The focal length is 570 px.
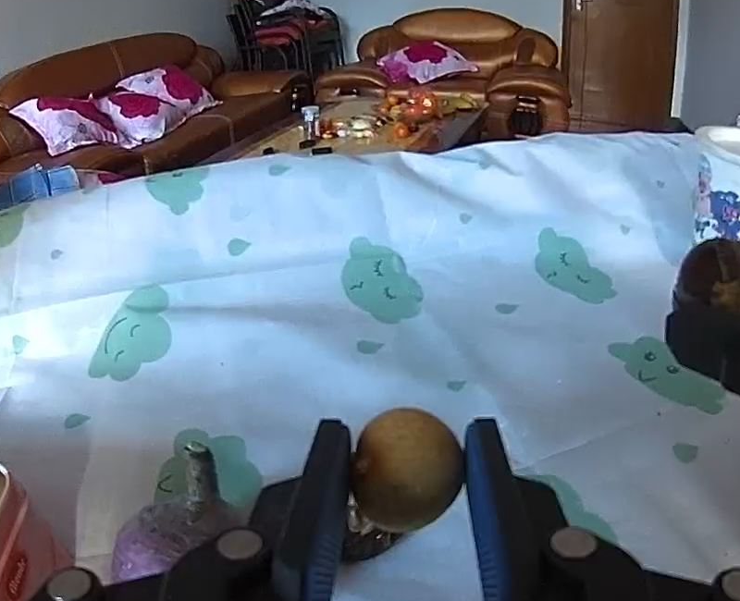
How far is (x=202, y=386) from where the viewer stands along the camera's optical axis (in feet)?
0.862

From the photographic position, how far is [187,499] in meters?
0.148

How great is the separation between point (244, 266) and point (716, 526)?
27.8cm

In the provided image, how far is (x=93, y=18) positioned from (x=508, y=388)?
342.9cm

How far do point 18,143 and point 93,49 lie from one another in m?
0.923

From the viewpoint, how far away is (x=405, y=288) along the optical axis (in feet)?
1.084

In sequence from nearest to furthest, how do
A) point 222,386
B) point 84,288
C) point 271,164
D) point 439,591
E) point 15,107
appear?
point 439,591
point 222,386
point 84,288
point 271,164
point 15,107

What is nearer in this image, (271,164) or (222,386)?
(222,386)

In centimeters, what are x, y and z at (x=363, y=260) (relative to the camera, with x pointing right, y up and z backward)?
(-0.4, 2.4, -34.2)

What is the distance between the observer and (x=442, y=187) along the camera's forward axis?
360 mm

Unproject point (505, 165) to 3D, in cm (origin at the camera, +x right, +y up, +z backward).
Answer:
(9.2, 9.2, -37.2)

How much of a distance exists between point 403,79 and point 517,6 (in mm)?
1273

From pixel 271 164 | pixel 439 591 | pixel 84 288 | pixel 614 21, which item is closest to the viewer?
pixel 439 591

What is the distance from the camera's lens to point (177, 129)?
2486mm

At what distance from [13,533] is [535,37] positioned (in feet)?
12.815

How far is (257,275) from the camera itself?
0.327 metres

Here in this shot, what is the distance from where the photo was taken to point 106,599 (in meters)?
0.069

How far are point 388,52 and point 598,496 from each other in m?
3.813

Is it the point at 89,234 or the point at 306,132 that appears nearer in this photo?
the point at 89,234

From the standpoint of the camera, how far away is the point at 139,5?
3055 millimetres

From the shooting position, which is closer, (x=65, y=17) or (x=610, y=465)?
(x=610, y=465)

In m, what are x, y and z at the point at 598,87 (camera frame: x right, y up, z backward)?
(1.686, 1.592, -3.753)

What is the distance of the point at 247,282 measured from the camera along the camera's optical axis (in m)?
0.322
